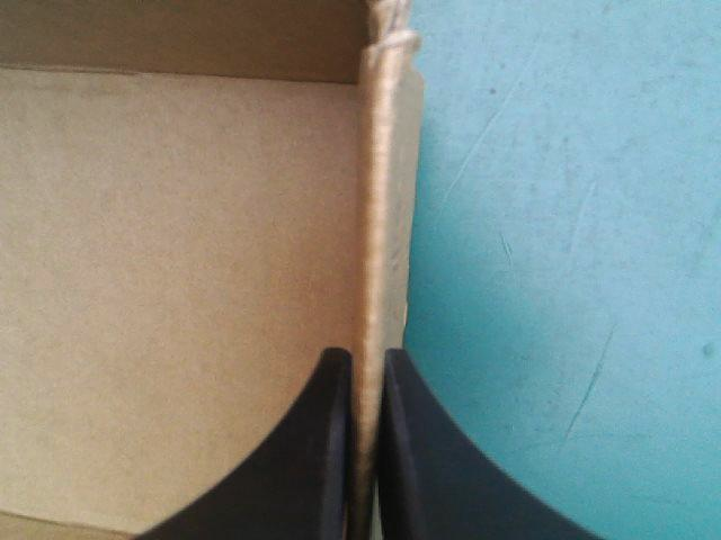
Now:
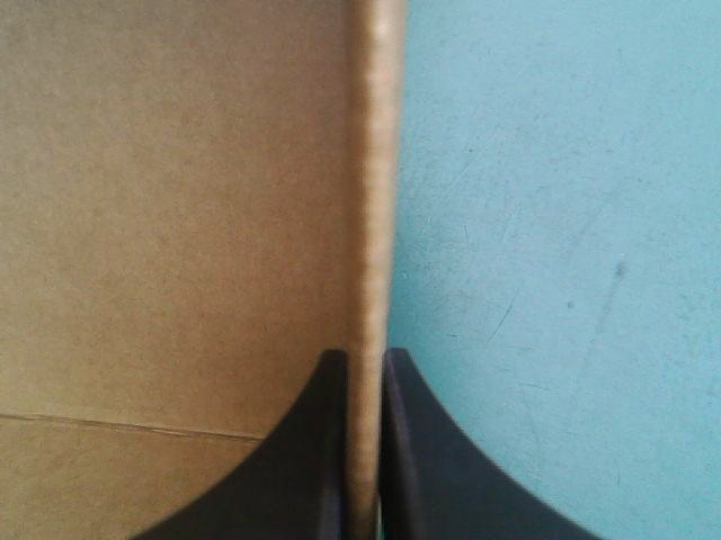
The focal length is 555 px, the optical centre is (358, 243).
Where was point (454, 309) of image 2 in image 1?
[498, 381]
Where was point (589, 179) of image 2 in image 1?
out of view
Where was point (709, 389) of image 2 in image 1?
out of view
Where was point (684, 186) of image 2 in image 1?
out of view
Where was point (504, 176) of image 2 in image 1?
[563, 124]
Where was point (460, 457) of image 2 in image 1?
on the gripper
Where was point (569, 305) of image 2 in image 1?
[708, 351]
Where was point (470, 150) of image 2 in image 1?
[494, 84]
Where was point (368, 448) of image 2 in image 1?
moved
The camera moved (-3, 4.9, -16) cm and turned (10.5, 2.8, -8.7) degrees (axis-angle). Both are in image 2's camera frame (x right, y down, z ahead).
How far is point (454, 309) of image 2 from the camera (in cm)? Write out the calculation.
In image 1: (498, 381)
Lens distortion: small
With the camera's turn undone = (498, 381) rotated by (-10.5, -2.8, 8.7) degrees = (446, 512)
Disparity in y = 512 - 309 = 203 px
Pixels from centre = 512 - 243 = 269 px
Depth = (focal length * move down - pixels from centre * move ahead) / disparity = (555 * 4.9 - 269 * (-16)) / 203 = (2719.5 - (-4304)) / 203 = 7023.5 / 203 = 34.6 cm
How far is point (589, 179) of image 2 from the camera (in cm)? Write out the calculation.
In image 1: out of view, so can't triangulate
Depth ≈ 35.3 cm
